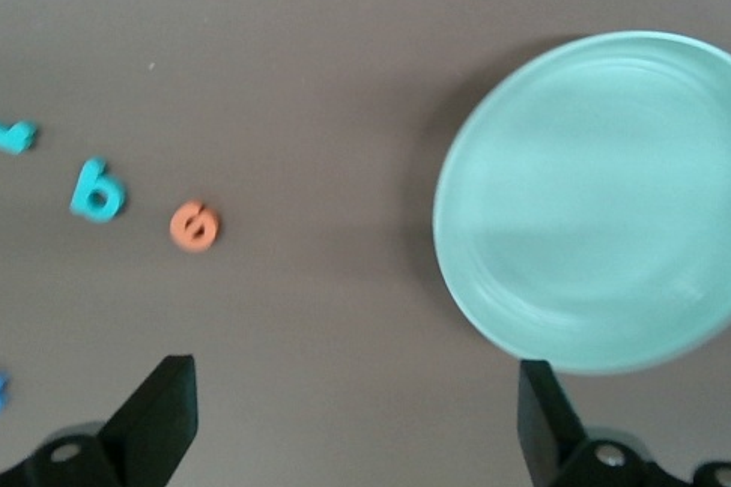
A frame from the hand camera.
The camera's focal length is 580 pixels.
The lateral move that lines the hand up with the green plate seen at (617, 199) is 137 mm to the right.
